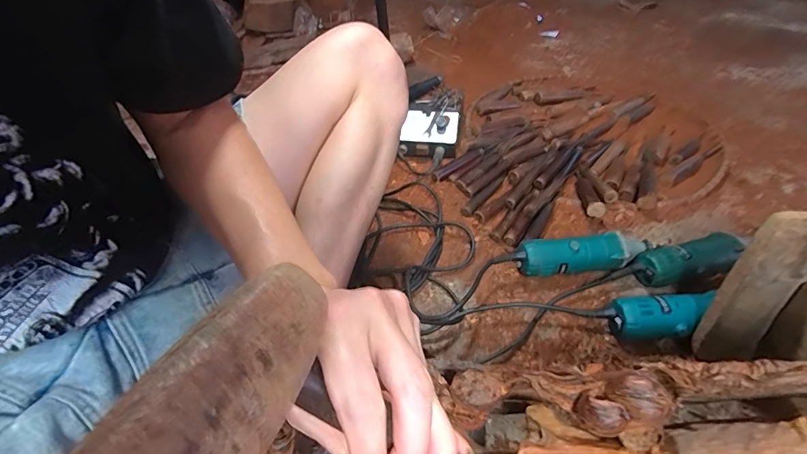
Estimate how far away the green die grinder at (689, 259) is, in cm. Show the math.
Endpoints: (632, 272), (745, 244)
Real span ~ 16.6 cm
Span in the image = sqrt((745 - 632)**2 + (272 - 244)**2) = 116 px
Focal length ~ 420 px
Depth = focal length * real span / span in the image = 420 * 16.6 / 116 = 60.1 cm
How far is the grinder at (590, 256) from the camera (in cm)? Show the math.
Endpoints: (520, 261), (648, 246)
Real span ~ 18.8 cm
Span in the image = sqrt((648 - 520)**2 + (261 - 246)**2) = 129 px
Depth = focal length * real span / span in the image = 420 * 18.8 / 129 = 61.2 cm
